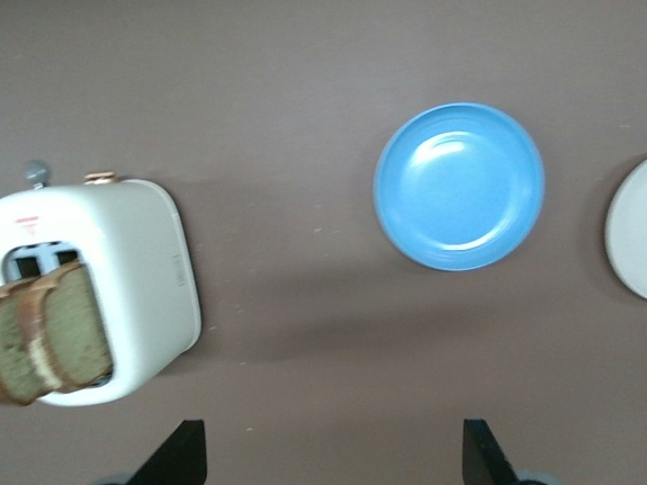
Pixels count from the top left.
Distance, please: fingertips to the bread. Roughly is fine.
Answer:
Looks like 0.33 metres.
is the gripper right of the toaster
Answer:
Yes
What distance is the blue plate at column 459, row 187 from the robot's fingertips? Roughly is fine.
Answer:
I'd put it at 0.42 metres.
Measured only along the gripper's pointing direction, how far away from the fingertips is the toaster? Roughly is fine.
Answer:
0.30 metres.
